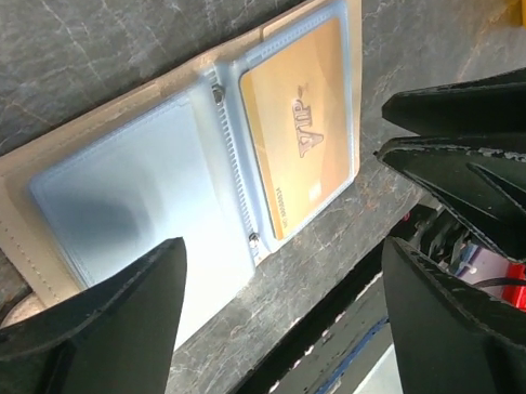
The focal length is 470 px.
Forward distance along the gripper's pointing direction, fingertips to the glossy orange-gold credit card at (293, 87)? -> 0.065 metres
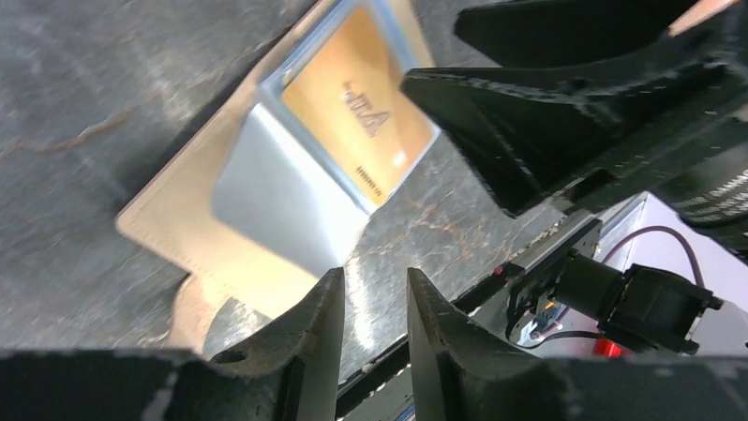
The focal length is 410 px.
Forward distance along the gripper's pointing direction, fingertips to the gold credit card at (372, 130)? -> 0.084 metres
